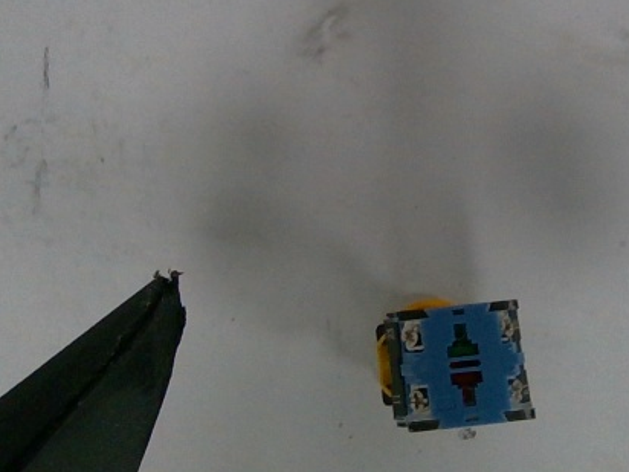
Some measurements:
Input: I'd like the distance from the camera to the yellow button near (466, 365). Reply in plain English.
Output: In camera coordinates, the yellow button near (466, 365) has a depth of 15.7 centimetres.
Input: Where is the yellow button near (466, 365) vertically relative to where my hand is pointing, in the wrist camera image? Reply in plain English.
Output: In the wrist view, the vertical jog that puts the tool tip in line with the yellow button near (466, 365) is 5.6 centimetres down.
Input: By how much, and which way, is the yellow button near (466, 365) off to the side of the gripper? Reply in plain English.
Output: To line the gripper up with the yellow button near (466, 365), it needs to move 1.7 centimetres right.
